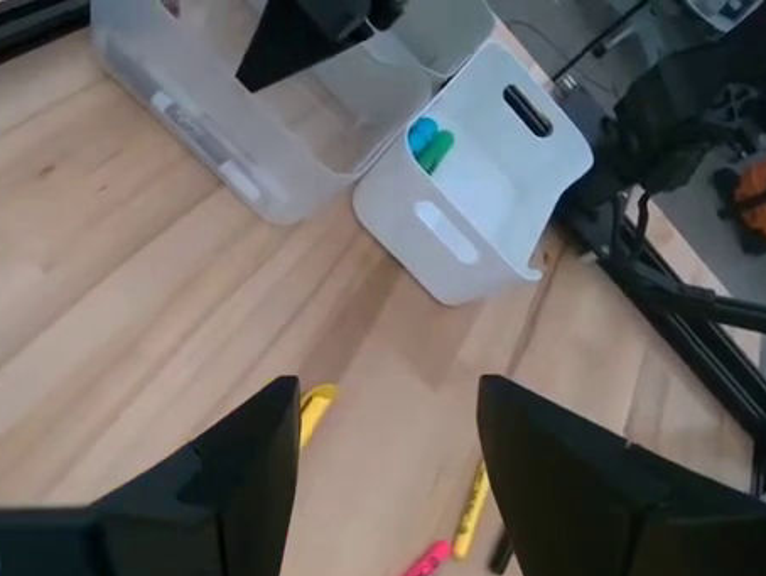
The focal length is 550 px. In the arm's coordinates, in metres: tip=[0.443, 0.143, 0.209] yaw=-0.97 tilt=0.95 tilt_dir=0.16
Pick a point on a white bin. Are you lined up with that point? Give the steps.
White bin: pixel (458, 220)
Where the gripper would land, going straight down: (147, 515)
Error right in the picture ≈ 0.149 m
Error up in the picture ≈ 0.182 m
Picture right, in the arm's axes = (cos(yaw), sin(yaw)) = (cos(-0.97), sin(-0.97)) = (0.565, -0.825)
Picture up, in the arm's axes = (-sin(yaw), cos(yaw)) = (0.825, 0.565)
Move = error right * picture right + error up * picture up = 0.149 * (0.565, -0.825) + 0.182 * (0.825, 0.565) = (0.234, -0.020) m
New position = tip + move = (0.443, 0.143) + (0.234, -0.020) = (0.677, 0.123) m
Distance to move = sqrt(0.234^2 + (-0.020)^2) = 0.235 m
Lined up (within 0.02 m)? 0.235 >= 0.02, so no
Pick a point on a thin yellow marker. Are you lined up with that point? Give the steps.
Thin yellow marker: pixel (476, 495)
Where the gripper would land, going straight down: (147, 515)
Error right in the picture ≈ 0.217 m
Error up in the picture ≈ 0.025 m
Picture right, in the arm's axes = (cos(yaw), sin(yaw)) = (cos(-0.97), sin(-0.97)) = (0.565, -0.825)
Picture up, in the arm's axes = (-sin(yaw), cos(yaw)) = (0.825, 0.565)
Move = error right * picture right + error up * picture up = 0.217 * (0.565, -0.825) + 0.025 * (0.825, 0.565) = (0.143, -0.165) m
New position = tip + move = (0.443, 0.143) + (0.143, -0.165) = (0.586, -0.022) m
Distance to move = sqrt(0.143^2 + (-0.165)^2) = 0.218 m
Lined up (within 0.02 m)? 0.218 >= 0.02, so no
